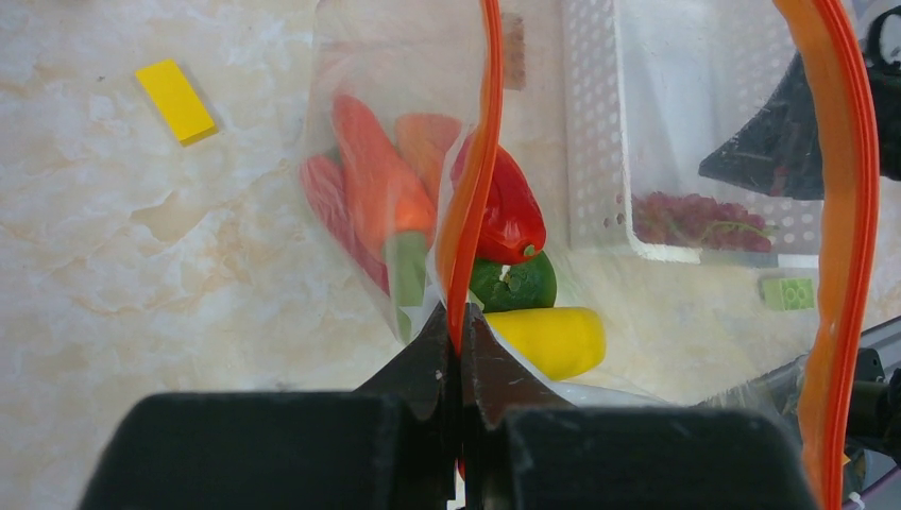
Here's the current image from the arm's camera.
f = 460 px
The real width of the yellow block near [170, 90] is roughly 2.4 cm.
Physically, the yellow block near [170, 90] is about 5.3 cm in length.
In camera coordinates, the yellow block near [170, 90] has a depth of 28.9 cm.
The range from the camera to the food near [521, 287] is 25.4 cm.
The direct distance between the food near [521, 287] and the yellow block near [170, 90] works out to 25.2 cm.
